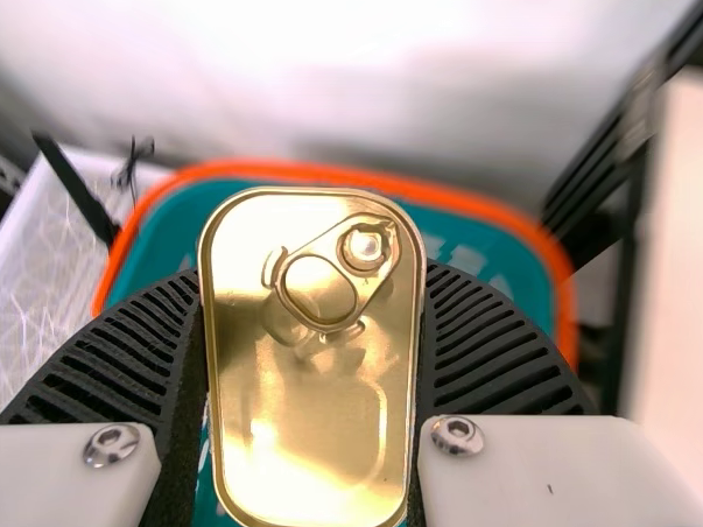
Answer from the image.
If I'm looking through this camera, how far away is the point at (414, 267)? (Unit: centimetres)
10.5 centimetres.
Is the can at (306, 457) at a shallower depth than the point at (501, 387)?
No.
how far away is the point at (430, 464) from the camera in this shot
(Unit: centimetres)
6.4 centimetres.
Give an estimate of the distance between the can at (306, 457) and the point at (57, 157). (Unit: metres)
0.502 metres.
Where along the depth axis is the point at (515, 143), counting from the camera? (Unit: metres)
0.438 metres.
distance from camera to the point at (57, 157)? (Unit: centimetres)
48.0 centimetres.
